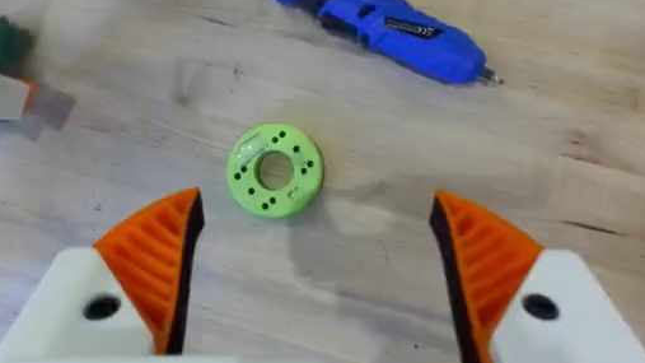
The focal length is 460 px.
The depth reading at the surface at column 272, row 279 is 45.6 cm.
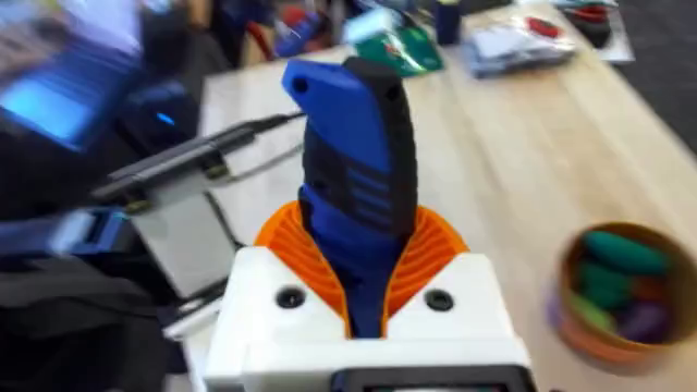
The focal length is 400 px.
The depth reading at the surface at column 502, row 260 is 53.3 cm.
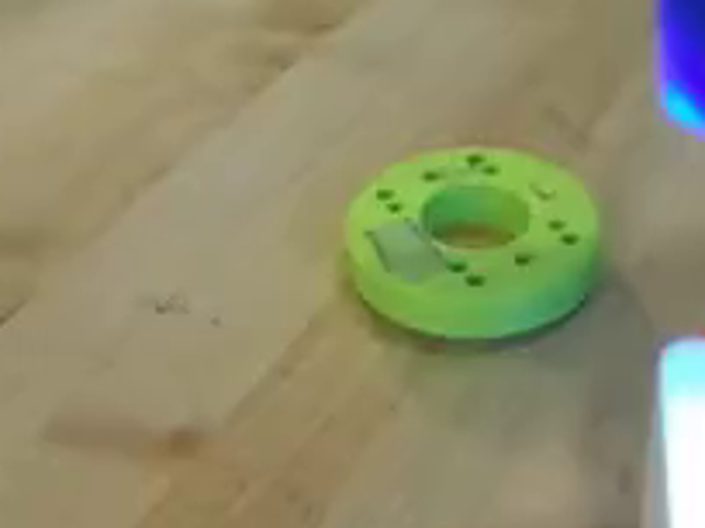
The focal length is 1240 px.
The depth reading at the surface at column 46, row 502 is 37.5 cm.
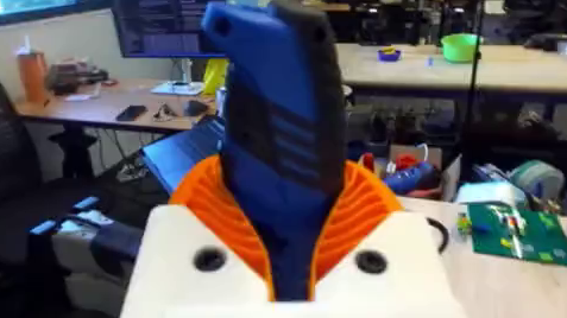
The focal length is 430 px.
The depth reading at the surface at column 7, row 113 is 207.1 cm.
